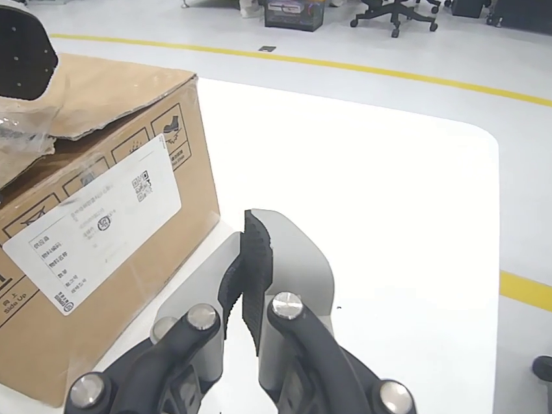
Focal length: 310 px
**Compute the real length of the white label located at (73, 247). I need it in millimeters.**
126

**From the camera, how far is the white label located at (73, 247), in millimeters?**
204

